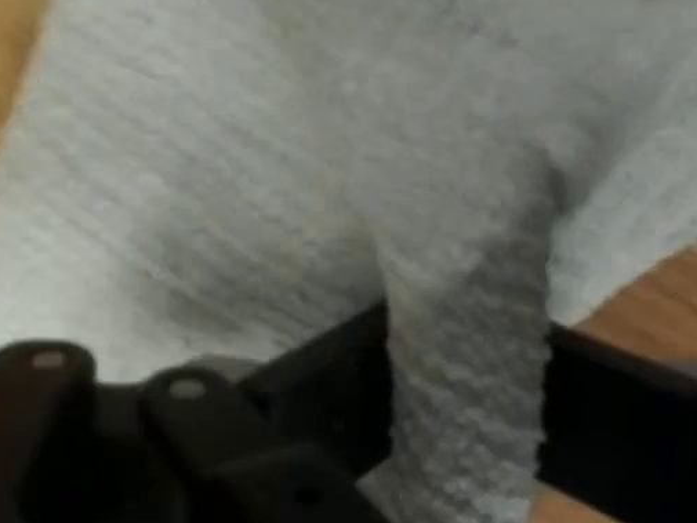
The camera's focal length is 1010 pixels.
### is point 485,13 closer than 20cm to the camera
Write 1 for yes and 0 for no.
1

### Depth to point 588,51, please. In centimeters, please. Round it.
15cm

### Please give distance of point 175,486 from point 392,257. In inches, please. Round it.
2in

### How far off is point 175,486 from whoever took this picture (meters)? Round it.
0.10m

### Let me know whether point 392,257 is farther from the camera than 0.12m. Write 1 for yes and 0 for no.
1

